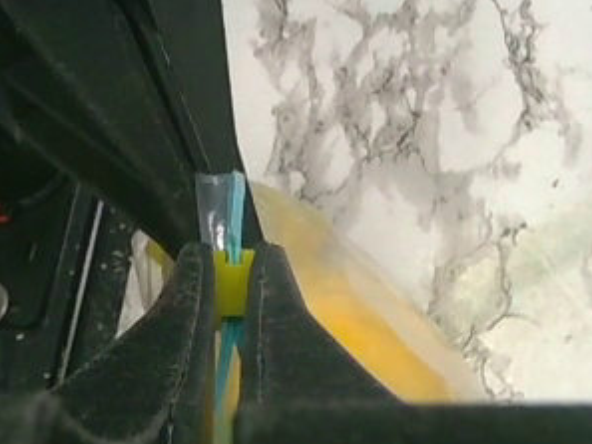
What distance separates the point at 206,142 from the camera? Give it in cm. About 15.9 cm.
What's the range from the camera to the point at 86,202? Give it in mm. About 469 mm.
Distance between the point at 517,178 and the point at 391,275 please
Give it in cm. About 9.5 cm.
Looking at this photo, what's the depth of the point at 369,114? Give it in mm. About 479 mm.
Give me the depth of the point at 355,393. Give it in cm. About 8.1 cm.
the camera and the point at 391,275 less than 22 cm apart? No.
